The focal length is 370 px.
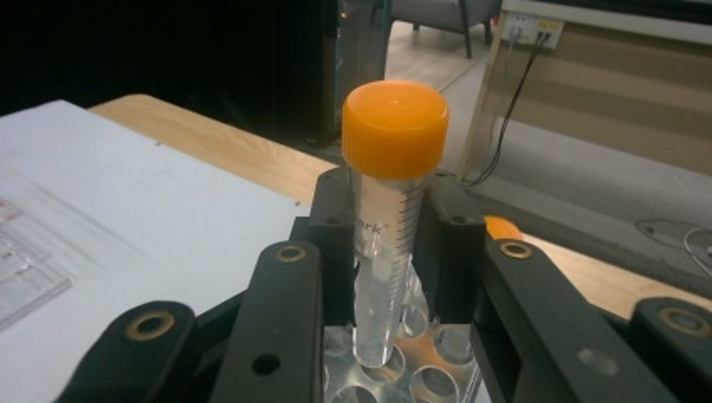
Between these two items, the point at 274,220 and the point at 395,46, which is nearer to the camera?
the point at 274,220

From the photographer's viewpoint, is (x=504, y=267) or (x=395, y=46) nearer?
(x=504, y=267)

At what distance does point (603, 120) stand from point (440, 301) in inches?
54.21

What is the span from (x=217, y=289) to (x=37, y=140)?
32.7cm

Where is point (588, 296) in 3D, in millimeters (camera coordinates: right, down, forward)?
(195, 80, 304)

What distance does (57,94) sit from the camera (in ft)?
3.500

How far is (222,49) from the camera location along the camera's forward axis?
1355 millimetres

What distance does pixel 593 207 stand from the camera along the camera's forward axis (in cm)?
152.4

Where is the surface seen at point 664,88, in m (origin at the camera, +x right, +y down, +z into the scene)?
(0.898, -0.330, 1.055)

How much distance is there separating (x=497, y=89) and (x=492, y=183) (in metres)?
0.451

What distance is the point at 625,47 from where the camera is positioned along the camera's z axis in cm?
105.8

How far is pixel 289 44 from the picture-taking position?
4.326 ft

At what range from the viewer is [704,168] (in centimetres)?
109.7

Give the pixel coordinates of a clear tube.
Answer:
(387, 244)

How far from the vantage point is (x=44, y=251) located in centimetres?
28.4

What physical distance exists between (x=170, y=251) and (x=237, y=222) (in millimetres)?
58

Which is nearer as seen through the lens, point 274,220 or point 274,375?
point 274,375

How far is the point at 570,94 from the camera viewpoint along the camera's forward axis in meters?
1.194
